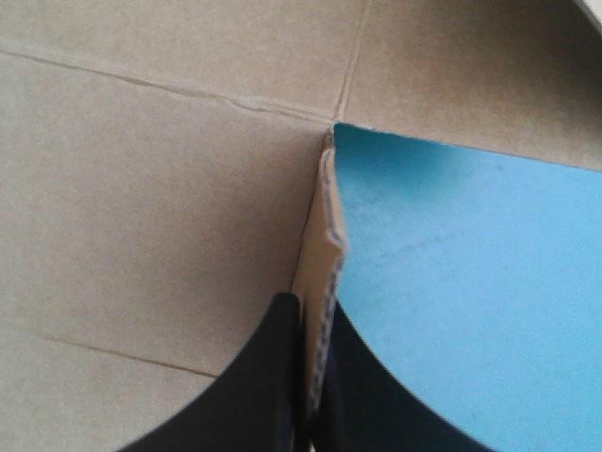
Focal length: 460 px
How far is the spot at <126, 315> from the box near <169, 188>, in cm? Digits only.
5.7
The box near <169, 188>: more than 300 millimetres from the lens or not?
nope
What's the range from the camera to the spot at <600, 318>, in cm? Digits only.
21.1
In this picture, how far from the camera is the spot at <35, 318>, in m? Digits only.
0.195
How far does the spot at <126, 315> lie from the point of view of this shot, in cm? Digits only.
19.9
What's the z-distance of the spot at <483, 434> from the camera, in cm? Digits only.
20.6
